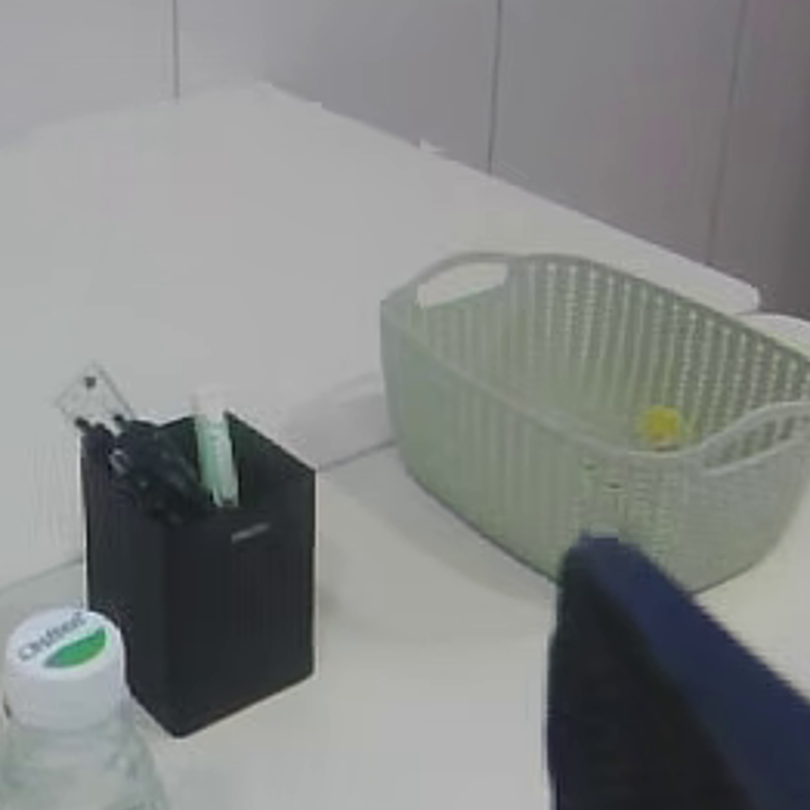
Query: Fingers open to 10 centimeters. Is the basket at <595, 406> too wide for them? Yes or no?
Result: Yes.
Query: For the basket at <595, 406> to reach the location of the yellow scrap at <660, 425>, what distances along the camera's left/right, up/down and forward/back are needed? Measure in centimetres. Positive means right and down and forward.
Result: 2.2, 0.5, -5.0
